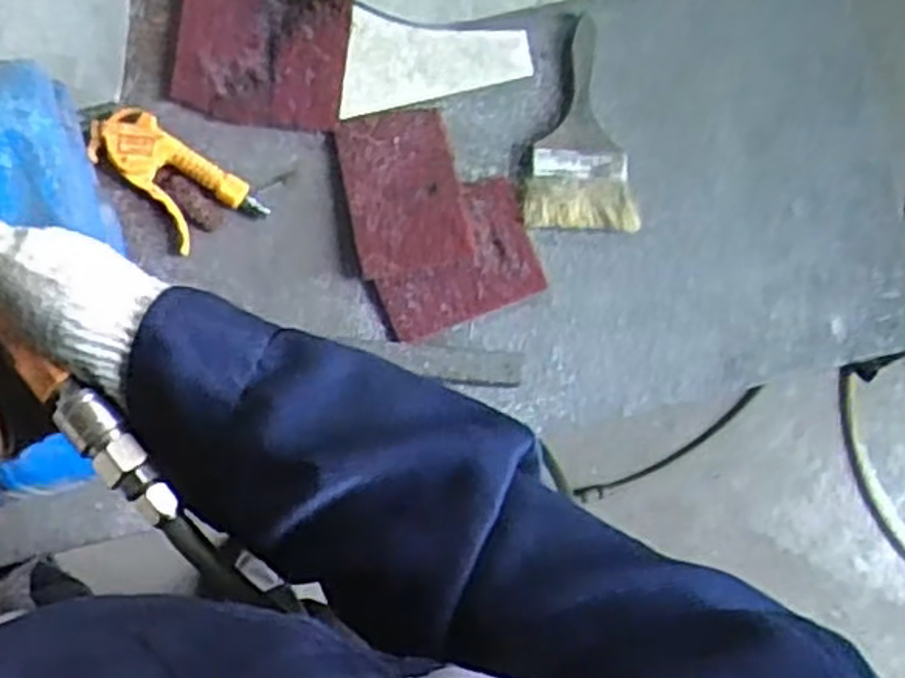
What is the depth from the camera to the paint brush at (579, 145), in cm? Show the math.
Edges: (582, 15), (582, 230)
Actual size across the line of sight ≈ 20.4 cm
Apparent size = 230 - 15 = 215 px
Focal length ≈ 960 px
Depth = focal length × actual size / apparent size = 960 × 20.4 / 215 = 91.1 cm
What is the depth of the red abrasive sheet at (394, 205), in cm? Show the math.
Edges: (387, 111), (421, 273)
Actual size across the line of sight ≈ 14.9 cm
Apparent size = √((421 - 387)² + (273 - 111)²) = 166 px
Depth = focal length × actual size / apparent size = 960 × 14.9 / 166 = 86.2 cm
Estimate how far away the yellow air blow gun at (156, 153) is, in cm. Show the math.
Edges: (88, 122), (269, 212)
Actual size across the line of sight ≈ 17.8 cm
Apparent size = √((269 - 88)² + (212 - 122)²) = 202 px
Depth = focal length × actual size / apparent size = 960 × 17.8 / 202 = 84.6 cm
